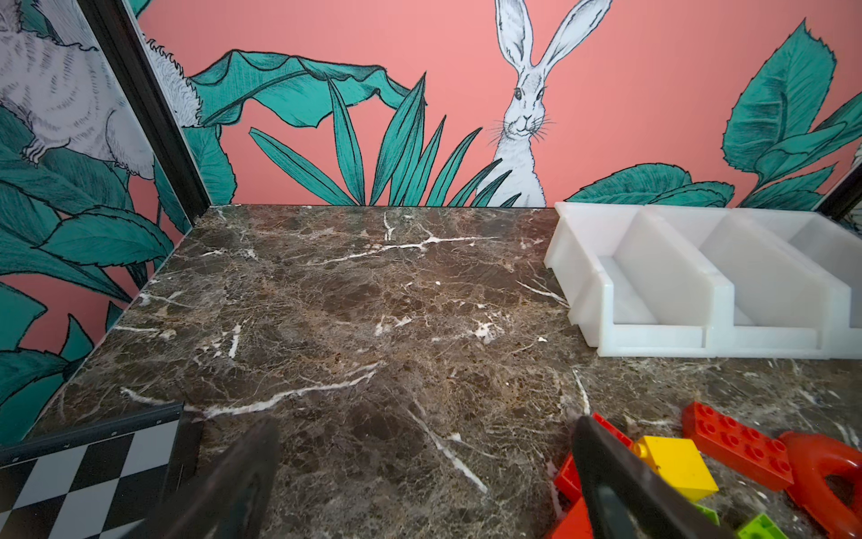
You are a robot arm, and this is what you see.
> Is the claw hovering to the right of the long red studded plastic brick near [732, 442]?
no
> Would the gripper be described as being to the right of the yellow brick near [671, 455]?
no
